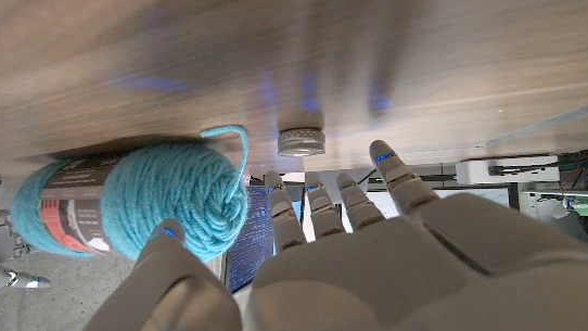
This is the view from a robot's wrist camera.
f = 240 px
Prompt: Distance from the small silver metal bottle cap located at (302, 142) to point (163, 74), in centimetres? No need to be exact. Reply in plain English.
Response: Just about 11 cm.

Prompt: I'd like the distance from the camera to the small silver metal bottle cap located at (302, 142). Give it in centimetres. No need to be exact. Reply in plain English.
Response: Roughly 18 cm from the viewpoint.

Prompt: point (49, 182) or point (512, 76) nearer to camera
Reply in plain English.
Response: Point (512, 76), by the look of it.

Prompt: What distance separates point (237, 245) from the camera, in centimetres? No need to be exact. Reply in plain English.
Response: Roughly 80 cm.

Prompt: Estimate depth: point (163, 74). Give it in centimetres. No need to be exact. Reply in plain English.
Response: Approximately 9 cm.

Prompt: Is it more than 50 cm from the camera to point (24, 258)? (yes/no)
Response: Yes.

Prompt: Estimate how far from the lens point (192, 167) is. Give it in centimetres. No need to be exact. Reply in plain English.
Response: It's roughly 18 cm from the lens.

